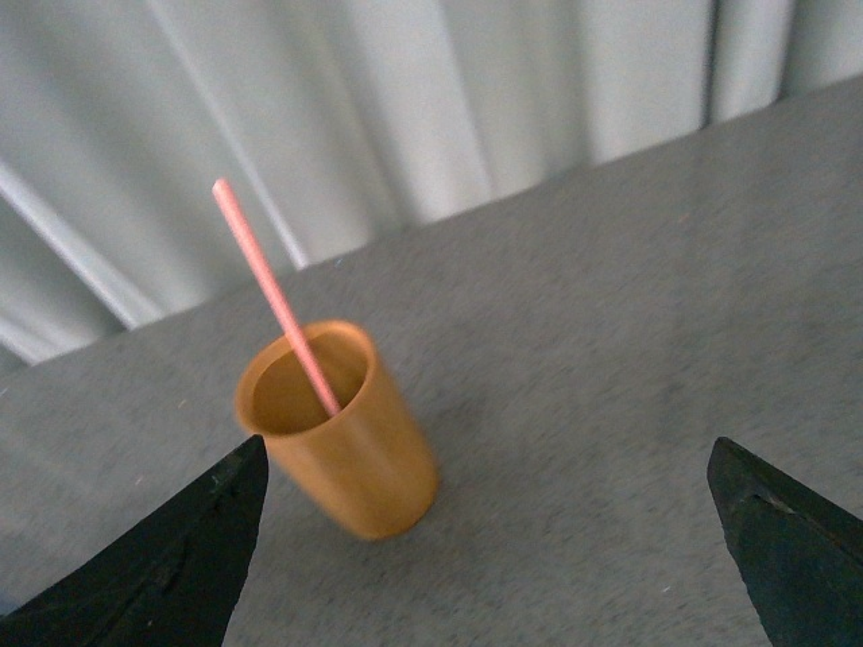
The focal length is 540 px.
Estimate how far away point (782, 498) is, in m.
0.080
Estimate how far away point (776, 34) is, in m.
0.505
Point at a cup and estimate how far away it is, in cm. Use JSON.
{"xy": [364, 461], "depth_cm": 29.2}
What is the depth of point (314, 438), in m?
0.266
